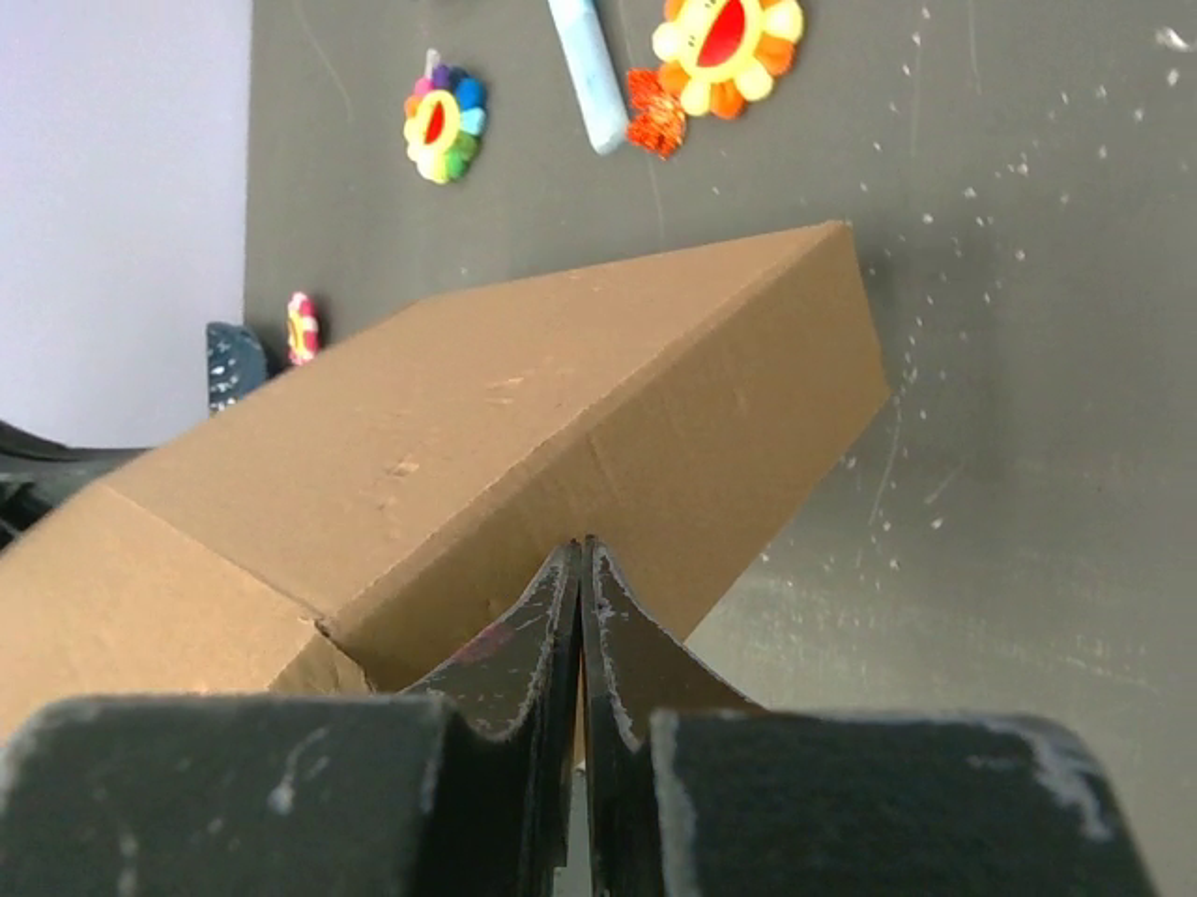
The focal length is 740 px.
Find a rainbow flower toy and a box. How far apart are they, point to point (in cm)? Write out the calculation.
Rainbow flower toy: pixel (446, 103), depth ~ 46.3 cm
Box: pixel (330, 533), depth ~ 15.0 cm
Difference in the image plane ~ 24.3 cm
Depth difference = 46.3 - 15.0 = 31.3 cm
Distance = sqrt(difference in the image plane**2 + depth difference**2) = sqrt(24.3**2 + 31.3**2) = 39.6 cm
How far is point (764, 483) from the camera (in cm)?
19.6
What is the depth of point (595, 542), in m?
0.142
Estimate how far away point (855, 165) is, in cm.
28.8
